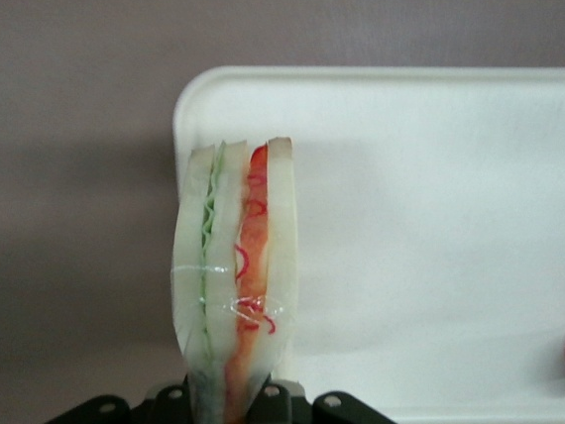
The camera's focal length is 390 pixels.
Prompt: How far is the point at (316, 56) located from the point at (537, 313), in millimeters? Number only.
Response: 238

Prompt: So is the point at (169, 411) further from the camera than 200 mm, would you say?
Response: no

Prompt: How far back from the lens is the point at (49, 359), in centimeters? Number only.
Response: 28.3

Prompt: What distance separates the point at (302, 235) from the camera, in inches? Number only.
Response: 10.1

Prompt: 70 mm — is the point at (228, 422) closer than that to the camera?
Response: no

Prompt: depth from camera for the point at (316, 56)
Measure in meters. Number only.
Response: 0.229

